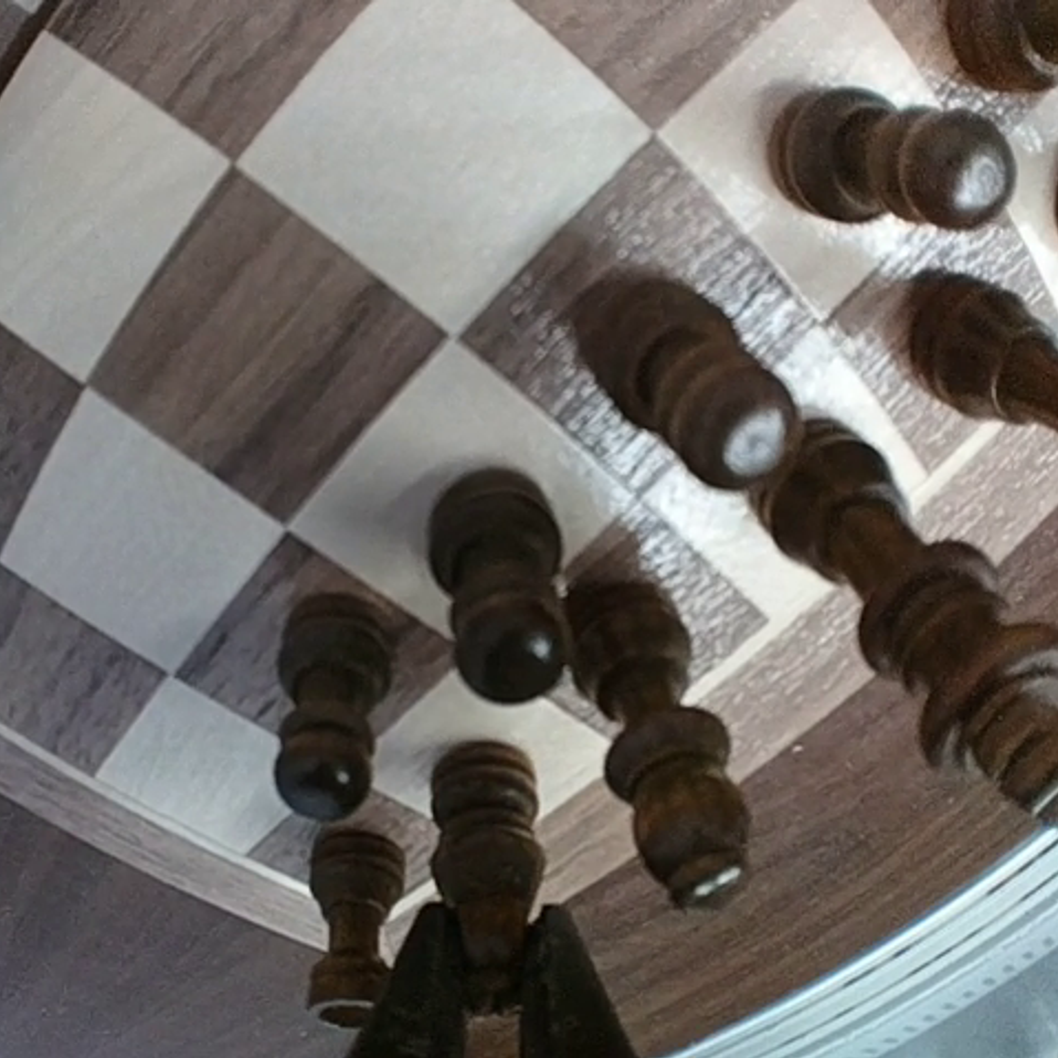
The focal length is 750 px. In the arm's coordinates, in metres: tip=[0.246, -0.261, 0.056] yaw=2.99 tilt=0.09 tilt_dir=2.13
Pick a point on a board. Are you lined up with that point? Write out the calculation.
Board: at (157, 332)
Spot straight below the gripper: (494, 938)
Error right in the picture ≈ -0.036 m
Error up in the picture ≈ 0.076 m
Picture right, in the arm's axes = (cos(yaw), sin(yaw)) = (cos(2.99), sin(2.99)) = (-0.989, 0.151)
Picture up, in the arm's axes = (-sin(yaw), cos(yaw)) = (-0.151, -0.989)
Move = error right * picture right + error up * picture up = -0.036 * (-0.989, 0.151) + 0.076 * (-0.151, -0.989) = (0.024, -0.081) m
New position = tip + move = (0.246, -0.261) + (0.024, -0.081) = (0.270, -0.342) m
Distance to move = sqrt(0.024^2 + (-0.081)^2) = 0.084 m
Lined up (within 0.02 m)? 0.084 >= 0.02, so no
